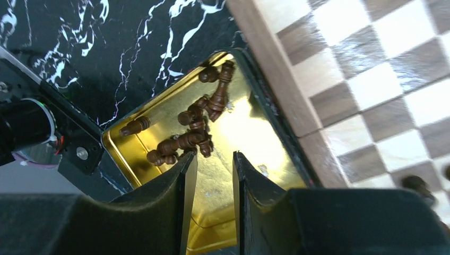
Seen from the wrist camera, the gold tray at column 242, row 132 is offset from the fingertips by 3 centimetres to the right.
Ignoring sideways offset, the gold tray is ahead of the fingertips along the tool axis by 7 centimetres.
